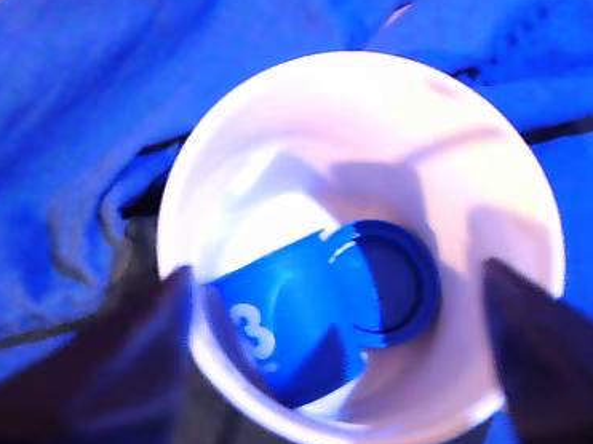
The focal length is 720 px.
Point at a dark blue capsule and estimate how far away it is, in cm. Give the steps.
Location: (326, 302)
Endpoints: (297, 241), (362, 375)
Size in the image = sqrt((362 - 297)^2 + (375 - 241)^2) = 149 px
Physical size: about 3.4 cm
Distance = focal length * physical size / size in the image = 720 * 3.4 / 149 = 16.4 cm
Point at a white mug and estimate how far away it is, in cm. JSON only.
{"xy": [518, 214], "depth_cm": 15.5}
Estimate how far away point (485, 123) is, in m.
0.16
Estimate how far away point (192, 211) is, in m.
0.15
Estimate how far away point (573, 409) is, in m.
0.09
